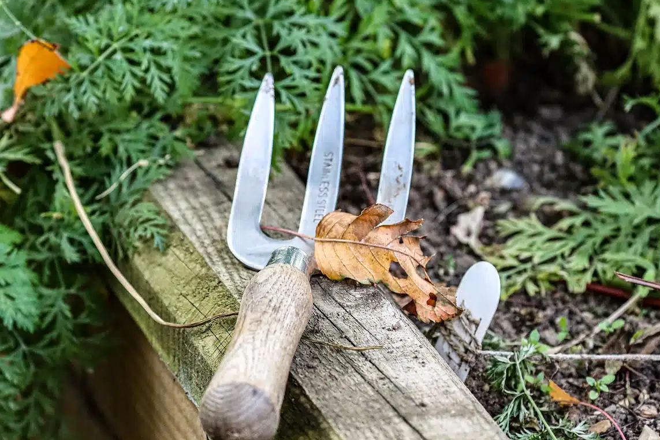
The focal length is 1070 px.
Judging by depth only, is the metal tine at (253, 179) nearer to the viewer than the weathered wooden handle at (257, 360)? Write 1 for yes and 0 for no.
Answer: 0
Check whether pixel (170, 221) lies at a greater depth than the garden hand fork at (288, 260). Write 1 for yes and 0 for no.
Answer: 1
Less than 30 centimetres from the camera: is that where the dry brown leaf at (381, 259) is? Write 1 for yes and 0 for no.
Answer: 0
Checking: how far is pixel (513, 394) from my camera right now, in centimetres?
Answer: Approximately 62.6 centimetres.
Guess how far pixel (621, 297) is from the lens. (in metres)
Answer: Approximately 0.724 metres.
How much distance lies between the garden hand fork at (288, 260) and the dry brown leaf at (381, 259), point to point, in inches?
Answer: Approximately 2.2 inches.
